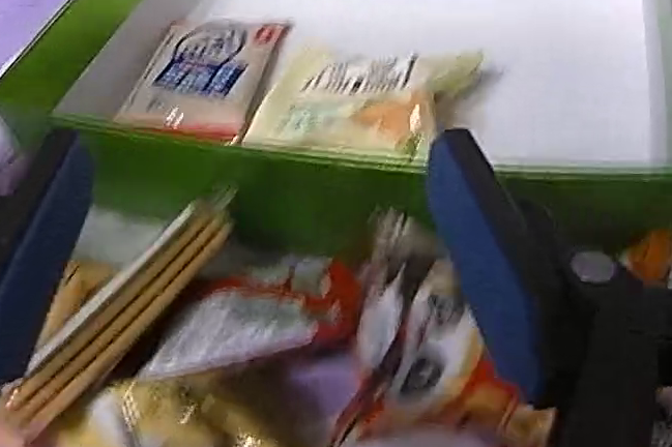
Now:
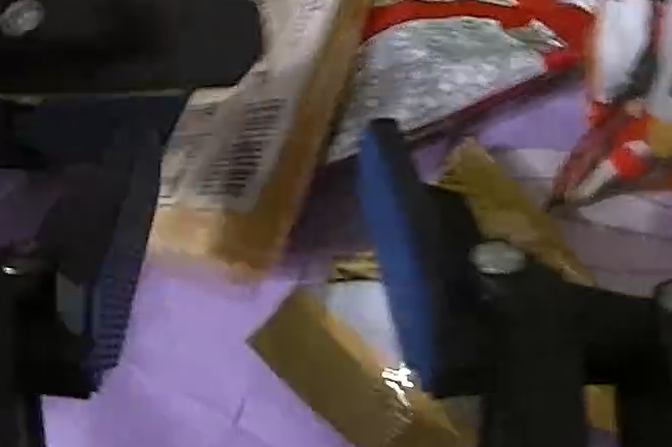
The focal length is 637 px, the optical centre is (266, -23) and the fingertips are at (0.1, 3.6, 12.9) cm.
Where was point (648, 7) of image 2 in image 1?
[399, 310]
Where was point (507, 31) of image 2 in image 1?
[304, 308]
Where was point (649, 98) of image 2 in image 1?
[390, 384]
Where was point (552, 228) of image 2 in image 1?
out of view
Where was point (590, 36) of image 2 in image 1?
[358, 324]
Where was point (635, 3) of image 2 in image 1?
[388, 306]
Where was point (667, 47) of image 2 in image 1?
[407, 345]
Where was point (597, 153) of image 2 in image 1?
[356, 416]
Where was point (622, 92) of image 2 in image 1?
[375, 373]
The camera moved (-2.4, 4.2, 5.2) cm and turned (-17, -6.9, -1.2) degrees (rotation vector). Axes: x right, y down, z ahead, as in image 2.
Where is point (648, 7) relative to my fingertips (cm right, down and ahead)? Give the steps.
Match in image 1: (399, 310)
Lens distortion: too large to triangulate
Depth by eye ≈ 12.3 cm
Right of the camera ≈ 8.5 cm
Down from the camera ≈ 0.7 cm
Offset = (right, down, depth) − fingertips = (8.5, 0.7, 12.3) − (0.1, 3.6, 12.9) = (8.4, -2.9, -0.6) cm
If I closed now, would that point be between the fingertips? no
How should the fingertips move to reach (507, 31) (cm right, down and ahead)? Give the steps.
Match in image 1: (304, 308)
Lens distortion: too large to triangulate
Depth by eye ≈ 15.2 cm
Right of the camera ≈ 6.1 cm
Down from the camera ≈ 1.4 cm
Offset = (right, down, depth) − fingertips = (6.1, 1.4, 15.2) − (0.1, 3.6, 12.9) = (6.0, -2.2, 2.3) cm
If I closed now, would that point be between the fingertips? no
